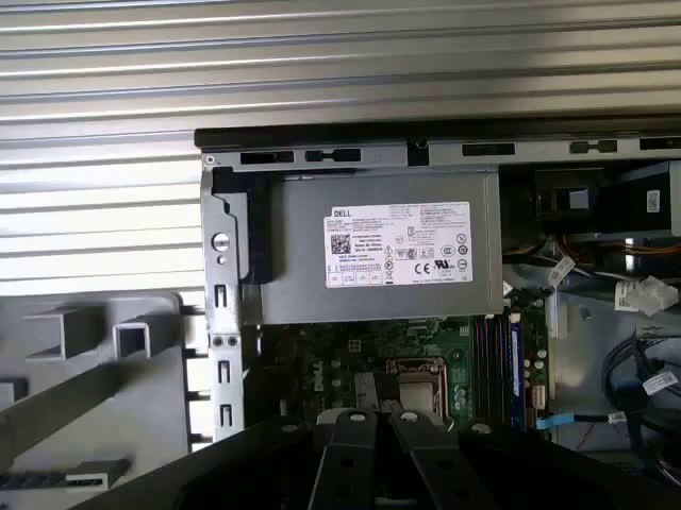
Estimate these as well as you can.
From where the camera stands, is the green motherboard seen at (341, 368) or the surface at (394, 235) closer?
The surface at (394, 235).
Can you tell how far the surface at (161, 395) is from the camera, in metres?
0.377 m.
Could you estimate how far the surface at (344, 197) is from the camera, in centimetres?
22.3 cm.
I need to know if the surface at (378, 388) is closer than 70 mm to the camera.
No.
